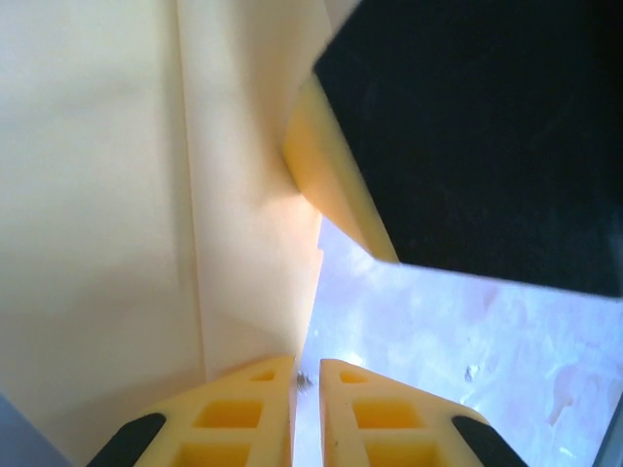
### I'd like to know how much farther the surface at (100, 325) is than the surface at (367, 167) from where the camera is. Answer in m. Just the number.
0.024

### Is the separation between the surface at (221, 120) and the camera under 0.1 metres?
Yep

### How far from the camera would you say the surface at (37, 222) is in m? Just the number.
0.066

### what is distance between the surface at (44, 183) and the surface at (100, 325)
Answer in m. Just the number.
0.028

### I want to know how far the surface at (44, 183) is from the camera. Answer in m. Just the number.
0.066

### How far into the scene is the surface at (224, 385), counting from the camera in m? Just the number.
0.075

